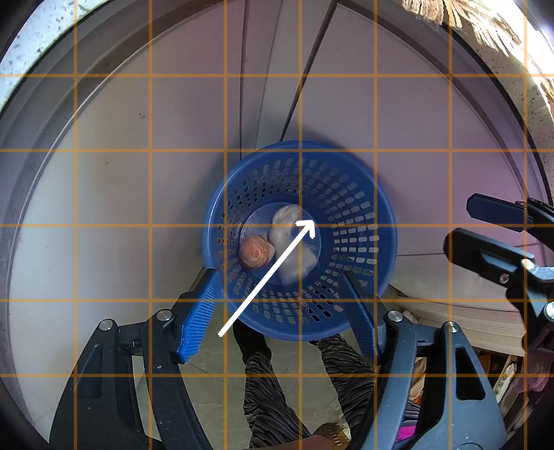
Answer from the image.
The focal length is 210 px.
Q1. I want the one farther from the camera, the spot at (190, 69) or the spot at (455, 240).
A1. The spot at (190, 69)

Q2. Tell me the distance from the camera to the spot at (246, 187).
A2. 30.6 cm

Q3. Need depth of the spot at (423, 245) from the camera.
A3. 34.4 cm

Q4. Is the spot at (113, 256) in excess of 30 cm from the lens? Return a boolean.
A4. False

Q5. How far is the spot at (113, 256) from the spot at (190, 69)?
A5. 16.0 cm

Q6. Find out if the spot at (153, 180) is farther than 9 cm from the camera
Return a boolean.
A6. True

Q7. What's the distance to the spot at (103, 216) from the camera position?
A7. 10.9 cm

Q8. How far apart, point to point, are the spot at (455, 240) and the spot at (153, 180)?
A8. 21.0 cm

